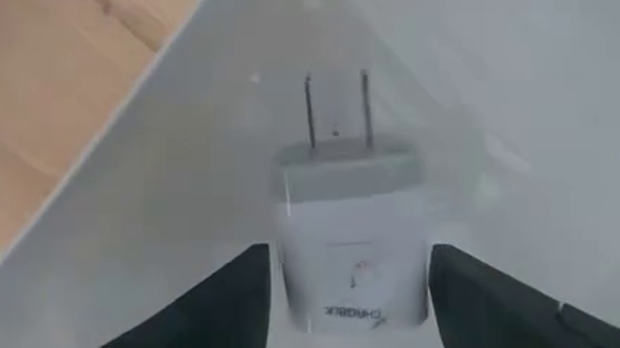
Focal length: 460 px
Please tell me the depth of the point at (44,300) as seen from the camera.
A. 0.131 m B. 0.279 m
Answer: A
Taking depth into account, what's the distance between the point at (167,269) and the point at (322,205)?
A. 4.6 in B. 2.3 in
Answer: B
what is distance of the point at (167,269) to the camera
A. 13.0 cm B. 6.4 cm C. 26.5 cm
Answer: A
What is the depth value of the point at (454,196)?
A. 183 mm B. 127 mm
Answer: B
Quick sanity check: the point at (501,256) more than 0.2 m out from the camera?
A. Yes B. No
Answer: B
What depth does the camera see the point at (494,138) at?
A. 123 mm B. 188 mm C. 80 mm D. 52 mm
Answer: A
